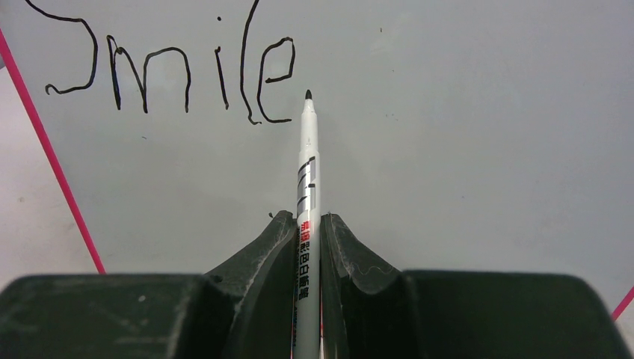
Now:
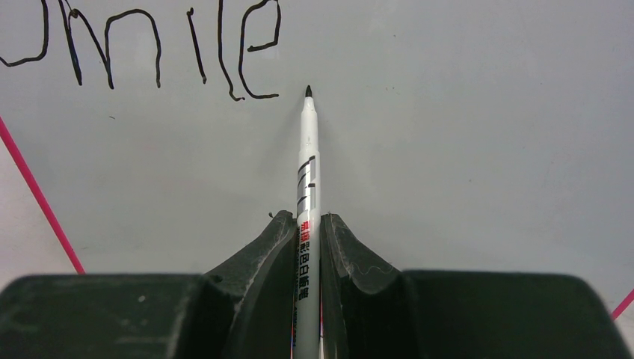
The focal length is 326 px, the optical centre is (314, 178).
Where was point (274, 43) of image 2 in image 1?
[289, 75]
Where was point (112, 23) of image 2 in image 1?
[150, 58]
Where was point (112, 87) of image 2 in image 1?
[146, 112]
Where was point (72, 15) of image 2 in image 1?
[117, 52]
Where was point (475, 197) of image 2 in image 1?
[467, 212]
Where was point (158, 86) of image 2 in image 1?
[186, 111]
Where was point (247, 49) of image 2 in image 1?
[265, 81]
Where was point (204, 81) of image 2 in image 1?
[226, 108]
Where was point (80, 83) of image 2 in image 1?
[119, 108]
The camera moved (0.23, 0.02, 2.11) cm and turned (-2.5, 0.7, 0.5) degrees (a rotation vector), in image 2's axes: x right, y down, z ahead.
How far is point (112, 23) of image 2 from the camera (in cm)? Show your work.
Same point in image 1: (150, 58)
Lens distortion: small
Corrected for the turn = (150, 58) rotated by (2.5, -0.7, -0.5) degrees = (141, 42)
Parallax in x = 141 − 112 = 29 px
Pixels from centre = 141 − 314 = -173 px
Depth = (focal length × move right − pixels from centre × move ahead) / parallax = (326 × 0.23 − (-173) × 2.11) / 29 = (74.98 − (-365.03)) / 29 = 440.01 / 29 = 15.2 cm
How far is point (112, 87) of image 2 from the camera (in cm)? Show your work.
Same point in image 1: (146, 112)
Lens distortion: small
Corrected for the turn = (146, 112) rotated by (2.5, -0.7, -0.5) degrees = (139, 98)
Parallax in x = 139 − 112 = 27 px
Pixels from centre = 139 − 314 = -175 px
Depth = (focal length × move right − pixels from centre × move ahead) / parallax = (326 × 0.23 − (-175) × 2.11) / 27 = (74.98 − (-369.25)) / 27 = 444.23 / 27 = 16.5 cm
